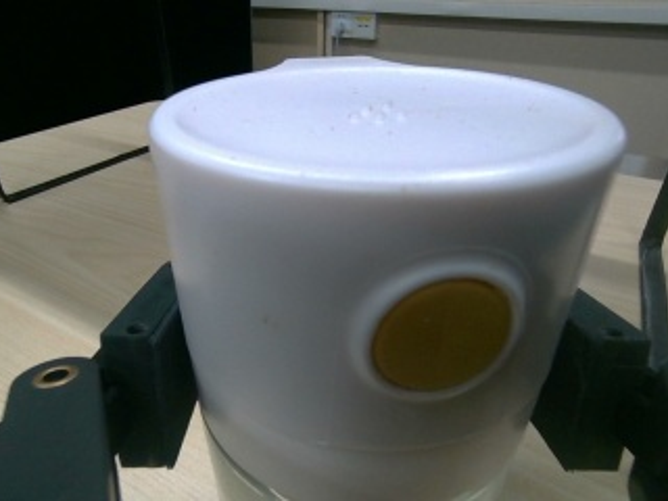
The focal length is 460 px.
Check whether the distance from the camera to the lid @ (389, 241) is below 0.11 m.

yes

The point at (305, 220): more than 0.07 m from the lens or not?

no

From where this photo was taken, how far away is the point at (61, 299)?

It's roughly 0.242 m from the lens.

